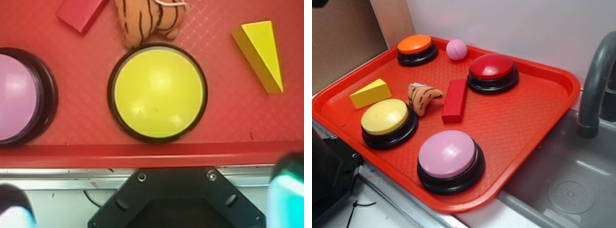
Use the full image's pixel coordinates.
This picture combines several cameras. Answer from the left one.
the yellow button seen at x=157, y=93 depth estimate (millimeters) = 247
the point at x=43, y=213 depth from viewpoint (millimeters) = 284
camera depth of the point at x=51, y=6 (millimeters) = 277
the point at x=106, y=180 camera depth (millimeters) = 285
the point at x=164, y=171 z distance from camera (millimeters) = 274
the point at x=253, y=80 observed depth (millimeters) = 284
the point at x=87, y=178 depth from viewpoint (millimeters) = 284
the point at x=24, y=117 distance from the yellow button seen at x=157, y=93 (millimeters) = 107
